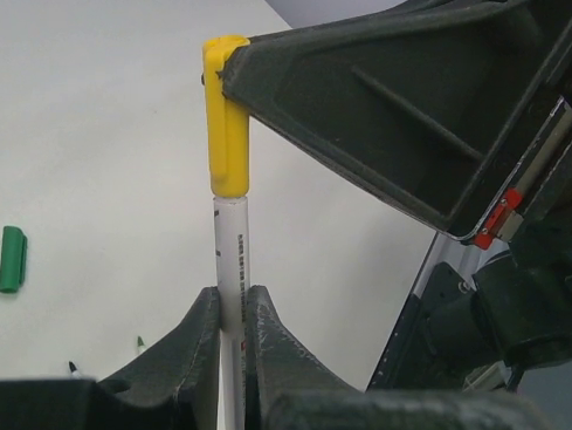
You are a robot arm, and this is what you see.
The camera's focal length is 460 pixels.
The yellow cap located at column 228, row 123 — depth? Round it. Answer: 12 centimetres.
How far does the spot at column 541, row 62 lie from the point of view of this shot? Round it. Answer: 13 centimetres.
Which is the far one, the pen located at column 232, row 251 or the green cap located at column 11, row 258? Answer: The green cap.
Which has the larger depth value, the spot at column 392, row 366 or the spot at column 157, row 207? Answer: The spot at column 392, row 366.
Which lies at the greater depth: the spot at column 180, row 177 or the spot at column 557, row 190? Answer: The spot at column 180, row 177.
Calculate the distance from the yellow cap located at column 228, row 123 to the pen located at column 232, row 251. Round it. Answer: 4 centimetres.
